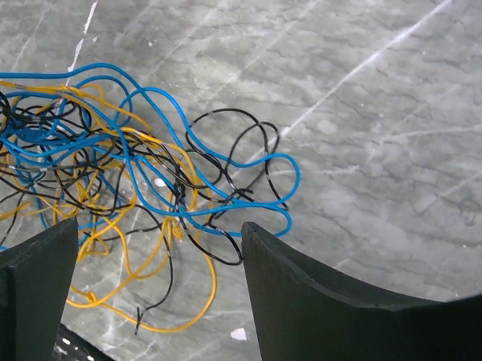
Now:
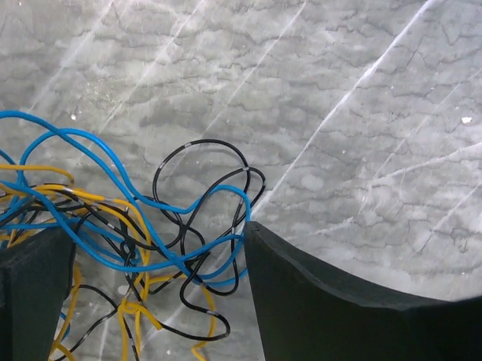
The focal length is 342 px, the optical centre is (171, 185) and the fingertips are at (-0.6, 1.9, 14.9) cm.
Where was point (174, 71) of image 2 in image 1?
[229, 17]
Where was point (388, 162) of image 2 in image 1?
[405, 122]
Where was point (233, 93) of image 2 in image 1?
[273, 41]
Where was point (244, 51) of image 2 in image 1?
[290, 6]
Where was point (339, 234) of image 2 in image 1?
[342, 178]
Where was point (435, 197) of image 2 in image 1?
[448, 164]
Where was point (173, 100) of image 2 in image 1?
[224, 40]
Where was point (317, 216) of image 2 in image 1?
[325, 158]
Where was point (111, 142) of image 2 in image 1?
[172, 66]
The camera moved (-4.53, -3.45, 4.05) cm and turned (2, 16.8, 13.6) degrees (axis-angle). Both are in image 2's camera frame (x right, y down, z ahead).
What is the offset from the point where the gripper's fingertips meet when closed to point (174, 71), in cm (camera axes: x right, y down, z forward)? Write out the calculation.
In image 1: (229, 17)
Lens distortion: small
Corrected for the turn = (229, 17) rotated by (-2, -16.8, -13.6) degrees = (89, 33)
Shift in x = 89 - 174 = -85 px
Pixels from centre = 89 - 171 = -82 px
Depth = (focal length * move right - pixels from centre * move ahead) / shift = (342 * (-4.53) - (-82) * 4.05) / (-85) = (-1549.26 - (-332.1)) / (-85) = -1217.16 / (-85) = 14.3 cm
Right of the camera = (x - centre x) * depth / focal length = (174 - 171) * 14.3 / 342 = 0.1 cm
Down from the camera = (y - centre y) * depth / focal length = (71 - 185) * 14.3 / 342 = -4.8 cm
From the fingertips = (right, down, depth) - fingertips = (0.1, -4.8, 14.3) - (-0.6, 1.9, 14.9) = (0.7, -6.7, -0.6) cm
Between the fingers? no
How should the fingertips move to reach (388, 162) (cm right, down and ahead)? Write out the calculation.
In image 1: (405, 122)
Lens distortion: small
Corrected for the turn = (405, 122) rotated by (-2, -16.8, -13.6) degrees = (263, 106)
Shift in x = 263 - 388 = -125 px
Pixels from centre = 263 - 171 = 92 px
Depth = (focal length * move right - pixels from centre * move ahead) / shift = (342 * (-4.53) - 92 * 4.05) / (-125) = (-1549.26 - 372.6) / (-125) = -1921.86 / (-125) = 15.4 cm
Right of the camera = (x - centre x) * depth / focal length = (388 - 171) * 15.4 / 342 = 9.8 cm
Down from the camera = (y - centre y) * depth / focal length = (162 - 185) * 15.4 / 342 = -1.0 cm
From the fingertips = (right, down, depth) - fingertips = (9.8, -1.0, 15.4) - (-0.6, 1.9, 14.9) = (10.4, -2.9, 0.5) cm
Between the fingers? no
